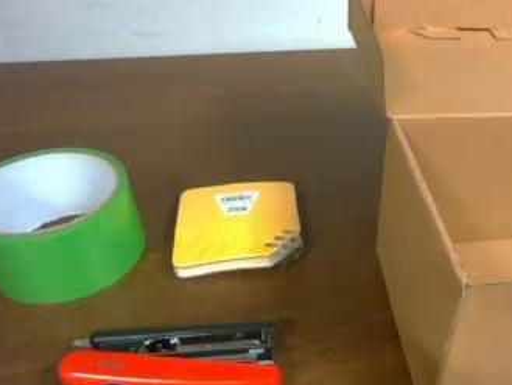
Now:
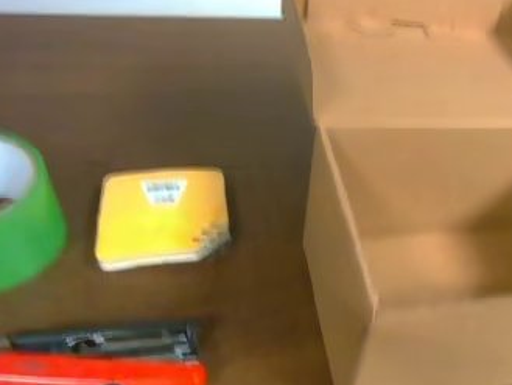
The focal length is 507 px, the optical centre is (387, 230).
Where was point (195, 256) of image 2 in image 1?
[268, 260]
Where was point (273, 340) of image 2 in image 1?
[349, 345]
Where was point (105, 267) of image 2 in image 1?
[180, 273]
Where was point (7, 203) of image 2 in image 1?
[92, 218]
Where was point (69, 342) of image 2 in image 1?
[146, 343]
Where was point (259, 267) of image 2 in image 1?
[332, 273]
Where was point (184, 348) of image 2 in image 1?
[259, 351]
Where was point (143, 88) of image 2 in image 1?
[218, 114]
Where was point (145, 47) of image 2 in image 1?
[219, 80]
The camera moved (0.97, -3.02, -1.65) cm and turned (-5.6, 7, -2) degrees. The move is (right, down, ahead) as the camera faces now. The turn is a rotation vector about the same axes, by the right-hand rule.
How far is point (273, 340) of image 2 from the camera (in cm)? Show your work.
Same point in image 1: (349, 345)
Lens distortion: small
Without the rotation = (349, 345) rotated by (5.6, -7, 2) degrees = (284, 293)
Shift in y = 293 - 340 = -47 px
Pixels from centre = 293 - 230 = 63 px
Depth = (focal length * move down - pixels from centre * move ahead) / shift = (507 * (-3.02) - 63 * (-1.65)) / (-47) = (-1531.14 - (-103.95)) / (-47) = -1427.19 / (-47) = 30.4 cm
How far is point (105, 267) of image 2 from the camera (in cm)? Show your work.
Same point in image 1: (180, 273)
Lens distortion: small
Without the rotation = (180, 273) rotated by (5.6, -7, 2) degrees = (104, 216)
Shift in y = 216 - 267 = -51 px
Pixels from centre = 216 - 230 = -14 px
Depth = (focal length * move down - pixels from centre * move ahead) / shift = (507 * (-3.02) - (-14) * (-1.65)) / (-51) = (-1531.14 - 23.1) / (-51) = -1554.24 / (-51) = 30.5 cm
